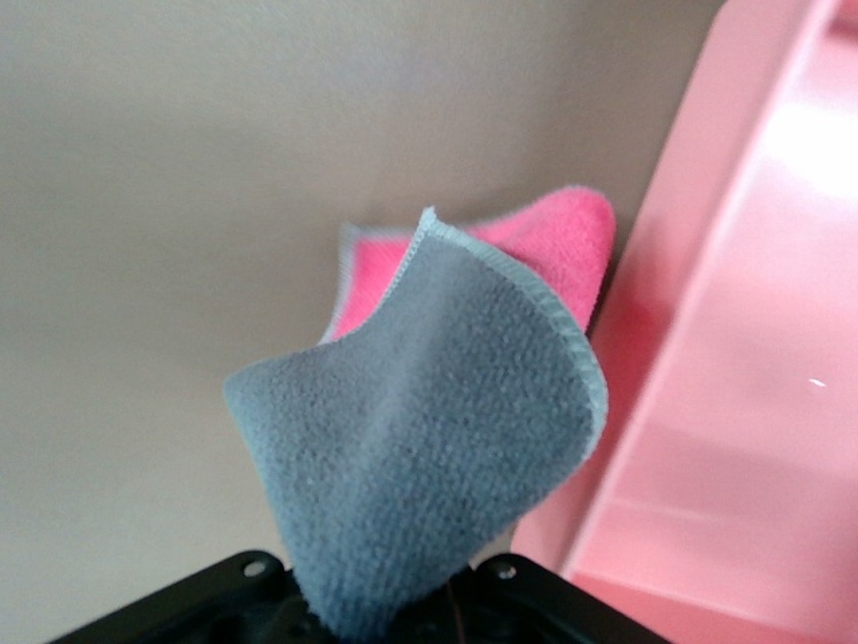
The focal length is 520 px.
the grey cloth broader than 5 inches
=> no
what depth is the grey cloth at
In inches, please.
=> 4.1 inches
